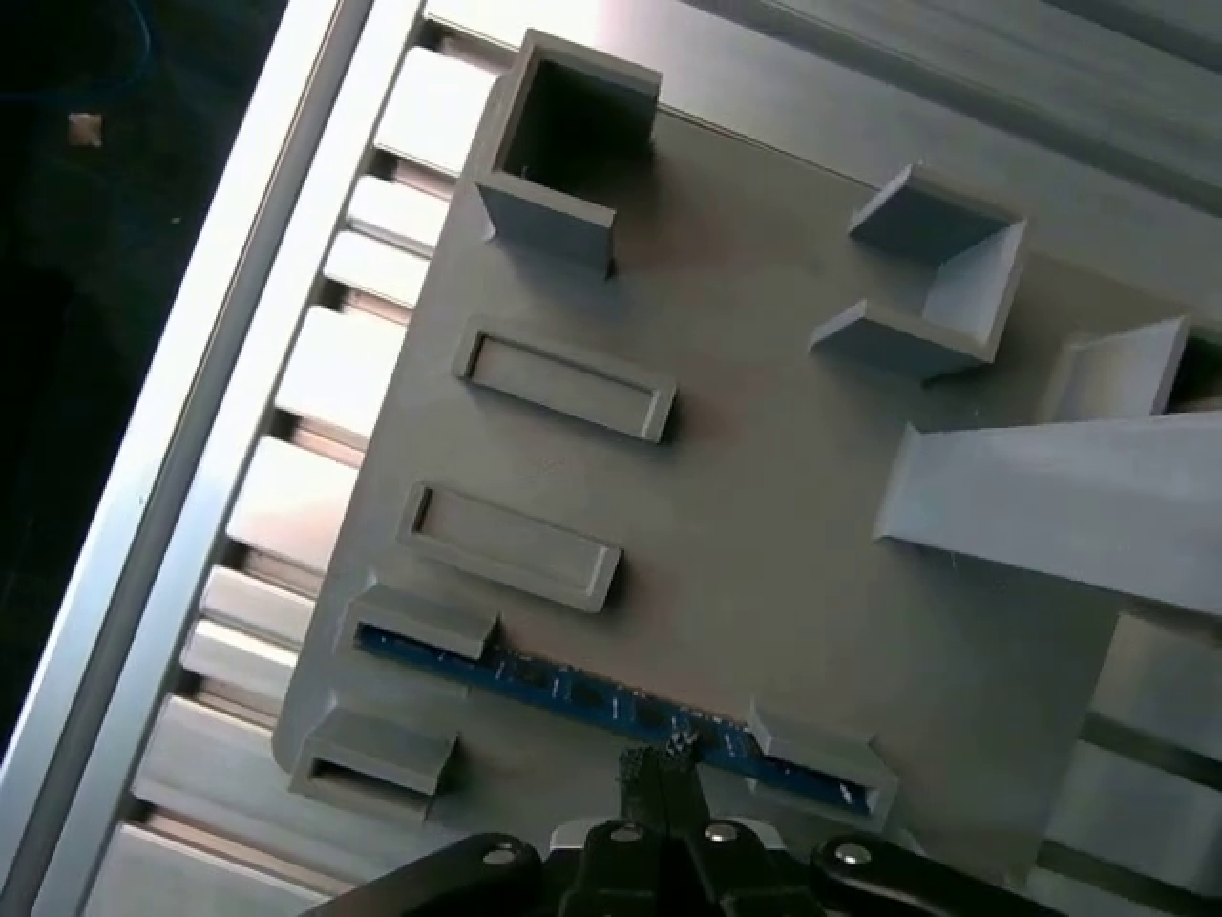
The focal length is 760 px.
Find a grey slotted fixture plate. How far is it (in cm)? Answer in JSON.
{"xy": [757, 591], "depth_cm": 21.1}
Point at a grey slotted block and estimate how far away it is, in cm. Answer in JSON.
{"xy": [569, 125], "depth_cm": 19.9}
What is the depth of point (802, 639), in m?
0.21
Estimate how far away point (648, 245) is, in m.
0.21
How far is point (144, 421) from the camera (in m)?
0.21
